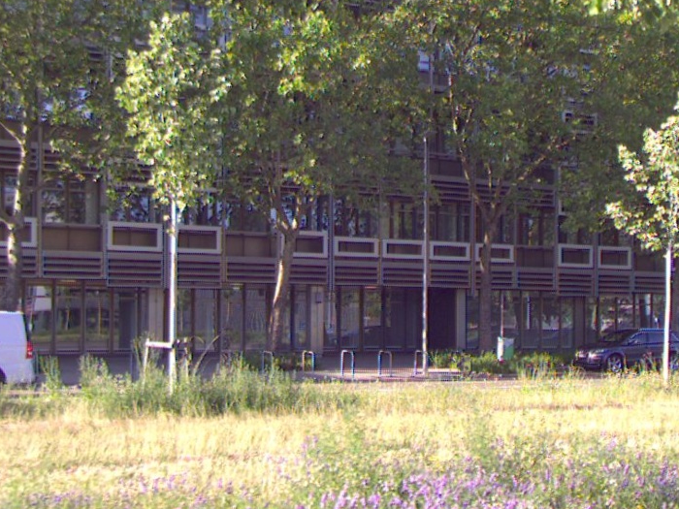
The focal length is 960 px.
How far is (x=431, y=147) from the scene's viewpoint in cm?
4552

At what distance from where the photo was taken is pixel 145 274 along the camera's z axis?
133 feet

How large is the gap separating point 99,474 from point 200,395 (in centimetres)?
535

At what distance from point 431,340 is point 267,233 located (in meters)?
13.3

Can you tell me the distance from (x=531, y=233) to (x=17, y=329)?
35231 mm

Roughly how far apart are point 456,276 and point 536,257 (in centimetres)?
561

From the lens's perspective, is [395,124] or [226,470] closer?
[226,470]

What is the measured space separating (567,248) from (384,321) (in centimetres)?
1068

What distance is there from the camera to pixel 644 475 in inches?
242

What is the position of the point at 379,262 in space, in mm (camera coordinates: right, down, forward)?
(1824, 366, 43774)

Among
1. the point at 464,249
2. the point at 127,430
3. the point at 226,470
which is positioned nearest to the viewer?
the point at 226,470

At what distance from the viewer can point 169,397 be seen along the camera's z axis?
503 inches

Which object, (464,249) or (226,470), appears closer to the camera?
(226,470)

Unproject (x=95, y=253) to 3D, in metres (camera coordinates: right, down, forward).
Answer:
(-9.96, 0.01, 39.09)

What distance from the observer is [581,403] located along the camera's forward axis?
13368 millimetres

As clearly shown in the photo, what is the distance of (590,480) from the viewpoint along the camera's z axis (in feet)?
20.2

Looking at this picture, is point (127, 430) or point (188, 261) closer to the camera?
point (127, 430)

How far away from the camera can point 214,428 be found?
1004 cm

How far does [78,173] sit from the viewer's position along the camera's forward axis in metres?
35.0

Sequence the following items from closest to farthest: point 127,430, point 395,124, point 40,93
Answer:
1. point 127,430
2. point 40,93
3. point 395,124

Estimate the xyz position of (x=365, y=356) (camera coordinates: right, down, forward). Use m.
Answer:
(1.10, 4.20, 40.67)

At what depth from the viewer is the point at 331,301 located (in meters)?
50.7

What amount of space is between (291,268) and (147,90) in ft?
91.6
